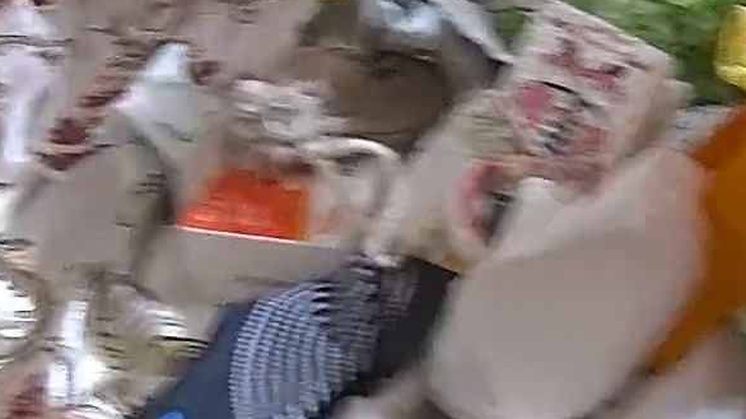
Q1. To move the white sock at [567, 310] onto the spot of the navy striped sock at [312, 341] by the shortest path, which way does it go in the image, right or left?
A1. left

Q2. If a robot used the navy striped sock at [312, 341]'s position as its estimate of where the white sock at [567, 310] is, which way would that estimate be off in the image, left or right?
A2. left

